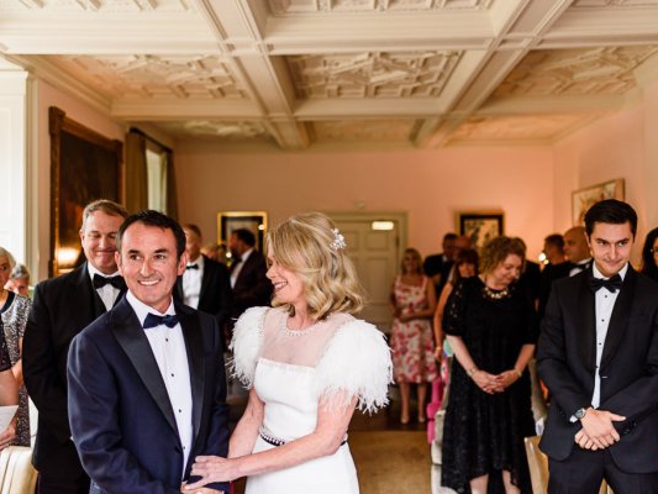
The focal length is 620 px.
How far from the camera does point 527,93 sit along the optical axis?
7.02 m

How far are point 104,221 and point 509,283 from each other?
237 cm

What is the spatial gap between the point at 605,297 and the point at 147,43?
367 centimetres

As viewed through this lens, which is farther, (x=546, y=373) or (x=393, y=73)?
(x=393, y=73)

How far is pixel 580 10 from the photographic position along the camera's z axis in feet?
14.6

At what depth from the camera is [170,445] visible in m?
1.73

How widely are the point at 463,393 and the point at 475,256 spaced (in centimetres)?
194

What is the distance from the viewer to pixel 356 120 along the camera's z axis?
8187 millimetres

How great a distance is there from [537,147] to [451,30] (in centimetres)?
589

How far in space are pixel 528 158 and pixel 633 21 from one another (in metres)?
5.53

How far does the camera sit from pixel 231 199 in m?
10.1

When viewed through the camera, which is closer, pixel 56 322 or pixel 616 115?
pixel 56 322

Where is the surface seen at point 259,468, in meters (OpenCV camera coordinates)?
(-0.21, 0.66, 1.86)

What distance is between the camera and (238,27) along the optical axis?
4.45m

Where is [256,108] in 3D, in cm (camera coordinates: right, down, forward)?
(-84, -161, 721)

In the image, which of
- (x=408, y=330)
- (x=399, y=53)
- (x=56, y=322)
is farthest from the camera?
(x=408, y=330)

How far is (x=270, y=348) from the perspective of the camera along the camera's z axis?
203 cm

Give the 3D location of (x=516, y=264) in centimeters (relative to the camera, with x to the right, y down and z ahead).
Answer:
(109, 10, 361)

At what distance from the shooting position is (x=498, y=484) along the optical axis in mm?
3925

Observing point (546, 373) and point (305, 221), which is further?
point (546, 373)

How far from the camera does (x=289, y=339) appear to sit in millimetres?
2010

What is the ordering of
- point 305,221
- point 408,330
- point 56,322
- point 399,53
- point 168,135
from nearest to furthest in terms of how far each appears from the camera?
point 305,221
point 56,322
point 399,53
point 408,330
point 168,135

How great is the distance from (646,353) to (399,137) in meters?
7.46
